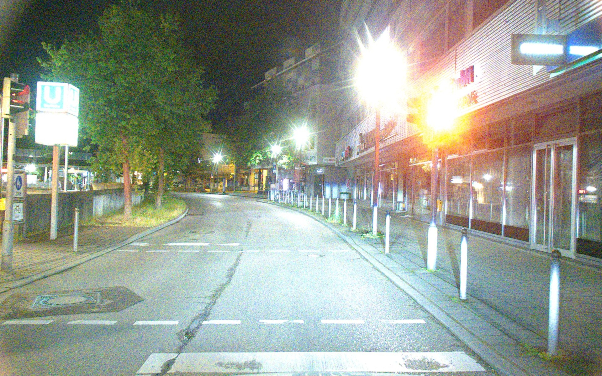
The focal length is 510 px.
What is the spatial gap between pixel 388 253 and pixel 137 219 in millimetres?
10966

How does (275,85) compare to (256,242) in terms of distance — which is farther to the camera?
(275,85)

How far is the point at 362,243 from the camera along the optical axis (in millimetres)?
13118

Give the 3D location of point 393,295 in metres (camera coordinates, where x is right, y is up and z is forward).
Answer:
(1.24, -1.49, 7.13)

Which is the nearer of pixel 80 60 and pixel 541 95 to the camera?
pixel 541 95

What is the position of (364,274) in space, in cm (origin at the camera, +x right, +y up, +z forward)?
(102, -148, 876)

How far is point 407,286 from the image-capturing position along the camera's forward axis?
756 centimetres

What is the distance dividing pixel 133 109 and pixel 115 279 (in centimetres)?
1073

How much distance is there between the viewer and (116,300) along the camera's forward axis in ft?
22.2

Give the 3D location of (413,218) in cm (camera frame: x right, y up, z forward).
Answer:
(472, -142, 2220)

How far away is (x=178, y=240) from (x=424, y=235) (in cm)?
709

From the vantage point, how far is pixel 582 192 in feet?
34.3

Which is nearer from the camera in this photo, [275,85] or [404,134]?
[404,134]

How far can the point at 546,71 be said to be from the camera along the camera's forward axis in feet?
30.0

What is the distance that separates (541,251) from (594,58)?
5.23 m

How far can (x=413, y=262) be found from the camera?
982 centimetres

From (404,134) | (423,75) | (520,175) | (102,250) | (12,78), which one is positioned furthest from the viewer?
(404,134)

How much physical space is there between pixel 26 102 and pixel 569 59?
9.12m

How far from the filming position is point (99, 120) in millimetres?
17009

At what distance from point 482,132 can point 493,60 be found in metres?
6.19

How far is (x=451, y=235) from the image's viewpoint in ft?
49.5

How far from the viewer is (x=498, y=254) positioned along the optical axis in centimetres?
1098

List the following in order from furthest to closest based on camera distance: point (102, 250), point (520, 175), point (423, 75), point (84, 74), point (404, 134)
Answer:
point (404, 134) → point (423, 75) → point (84, 74) → point (520, 175) → point (102, 250)
